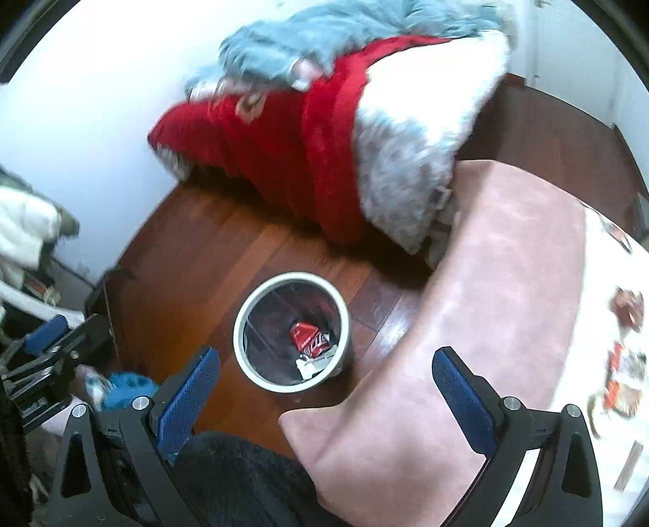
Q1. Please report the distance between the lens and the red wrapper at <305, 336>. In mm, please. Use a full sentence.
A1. The red wrapper at <305, 336> has a depth from the camera of 635 mm.

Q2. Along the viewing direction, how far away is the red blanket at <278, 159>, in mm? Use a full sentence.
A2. Looking through the camera, the red blanket at <278, 159> is about 653 mm away.

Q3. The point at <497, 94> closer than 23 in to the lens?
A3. Nope.

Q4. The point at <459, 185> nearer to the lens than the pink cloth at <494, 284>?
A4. Nope.

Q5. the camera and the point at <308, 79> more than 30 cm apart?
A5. Yep.

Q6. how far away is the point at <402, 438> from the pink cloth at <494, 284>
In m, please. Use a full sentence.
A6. Measured in 3D, the distance from the pink cloth at <494, 284> to the point at <402, 438> is 0.197 m.

